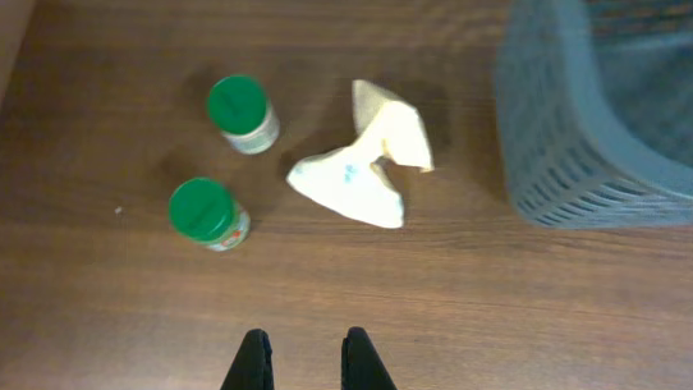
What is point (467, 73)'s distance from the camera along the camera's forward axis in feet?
1.807

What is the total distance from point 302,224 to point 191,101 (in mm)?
240

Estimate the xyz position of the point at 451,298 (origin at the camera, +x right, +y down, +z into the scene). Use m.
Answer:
(0.118, 0.117, 0.468)

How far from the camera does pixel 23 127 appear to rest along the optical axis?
0.581 meters

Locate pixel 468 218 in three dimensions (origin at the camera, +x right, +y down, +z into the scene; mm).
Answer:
(143, 27, 493)

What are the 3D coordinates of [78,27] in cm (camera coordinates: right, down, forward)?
(-41.2, -25.8, 62.8)

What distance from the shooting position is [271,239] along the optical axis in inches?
19.82

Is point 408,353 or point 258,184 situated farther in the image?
point 258,184

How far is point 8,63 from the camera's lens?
0.604 m

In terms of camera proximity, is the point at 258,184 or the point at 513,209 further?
the point at 258,184

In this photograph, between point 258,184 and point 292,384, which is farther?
point 258,184

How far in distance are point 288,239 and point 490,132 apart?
28.2 centimetres

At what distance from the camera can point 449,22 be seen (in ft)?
1.893

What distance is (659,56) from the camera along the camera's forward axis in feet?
1.674

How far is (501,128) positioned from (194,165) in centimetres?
38.7

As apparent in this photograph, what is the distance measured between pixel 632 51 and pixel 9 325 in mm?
838

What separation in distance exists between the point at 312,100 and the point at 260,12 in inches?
6.71

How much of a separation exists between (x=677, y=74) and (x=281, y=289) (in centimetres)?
53.1

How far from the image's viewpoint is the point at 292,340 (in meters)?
0.467

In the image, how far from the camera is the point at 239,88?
47.6 centimetres

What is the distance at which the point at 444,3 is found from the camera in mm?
587
